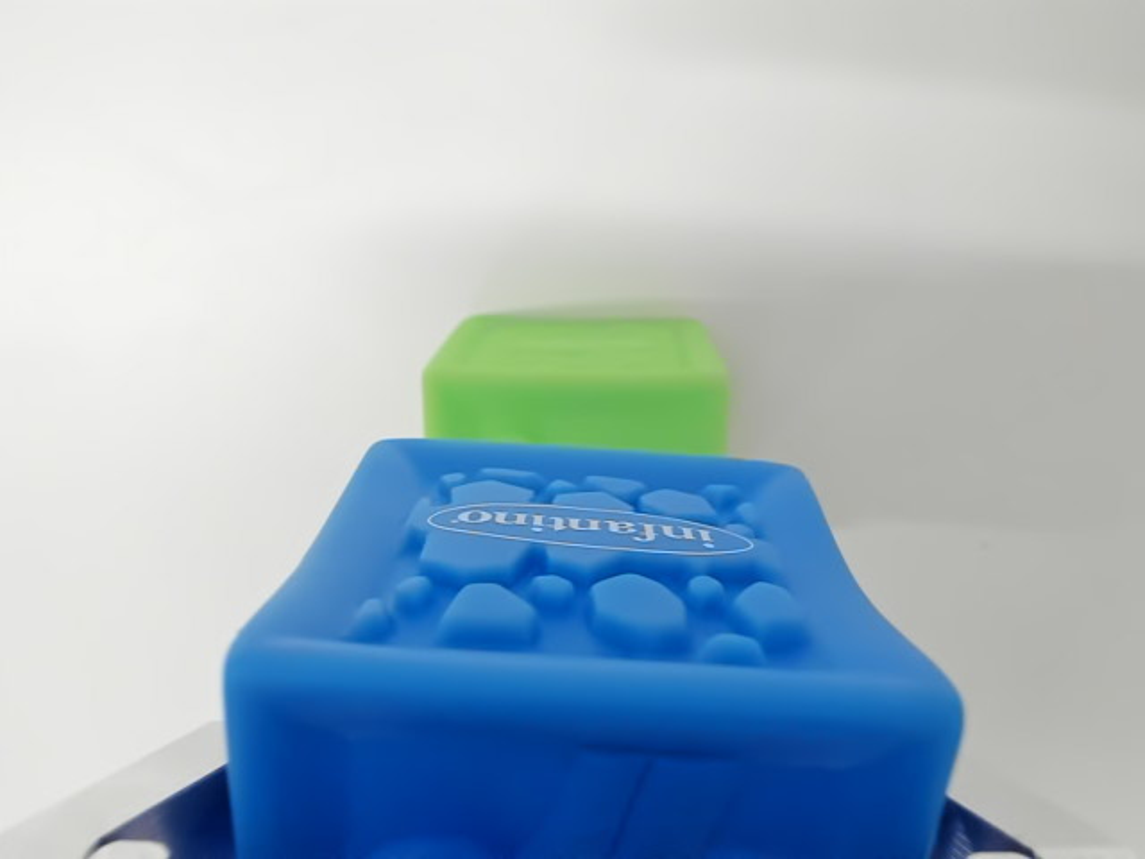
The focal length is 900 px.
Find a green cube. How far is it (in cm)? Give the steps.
Location: (591, 383)
Edge pixels: (426, 370), (726, 388)
Size in the image = √((726 - 426)² + (388 - 370)²) = 301 px
True size ≈ 5.1 cm
Distance = focal length · true size / size in the image = 900 · 5.1 / 301 = 15.2 cm
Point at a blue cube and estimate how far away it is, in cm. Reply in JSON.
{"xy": [530, 652], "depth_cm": 7.3}
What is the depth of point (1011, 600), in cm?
21.9
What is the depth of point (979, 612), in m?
0.22
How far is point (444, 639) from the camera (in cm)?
7.4
